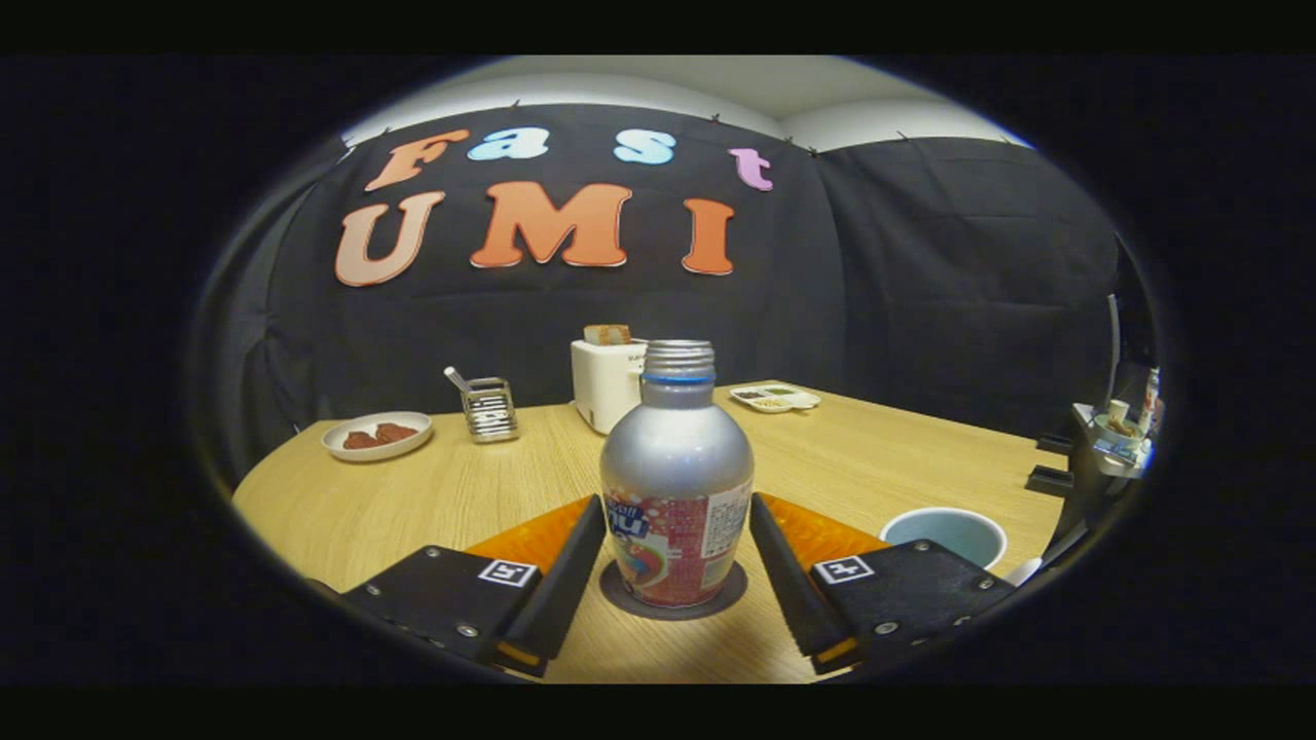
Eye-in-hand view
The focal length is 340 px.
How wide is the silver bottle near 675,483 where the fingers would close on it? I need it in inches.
2.4 inches
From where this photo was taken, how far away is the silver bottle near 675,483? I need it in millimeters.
116 millimeters
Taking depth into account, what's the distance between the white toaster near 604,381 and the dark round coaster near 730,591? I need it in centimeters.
35.5 centimeters
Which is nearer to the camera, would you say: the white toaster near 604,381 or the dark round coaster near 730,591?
The dark round coaster
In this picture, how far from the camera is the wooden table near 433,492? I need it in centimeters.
26.0 centimeters
